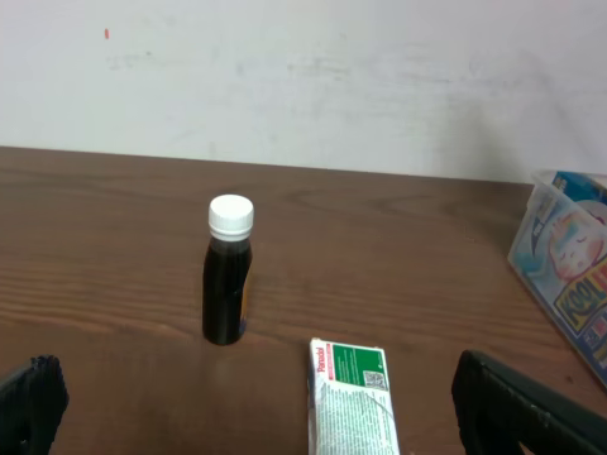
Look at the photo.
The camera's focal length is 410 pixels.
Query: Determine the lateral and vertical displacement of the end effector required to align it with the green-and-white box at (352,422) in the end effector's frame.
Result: Right by 5.9 centimetres; down by 13.1 centimetres
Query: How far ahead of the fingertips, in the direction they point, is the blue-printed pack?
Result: Approx. 22.5 centimetres
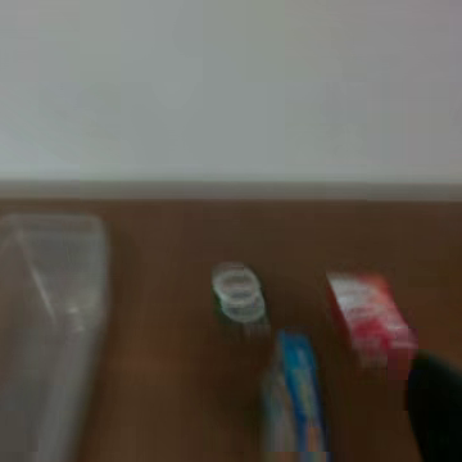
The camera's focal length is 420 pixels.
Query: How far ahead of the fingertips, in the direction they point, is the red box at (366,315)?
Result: Approx. 32.5 centimetres
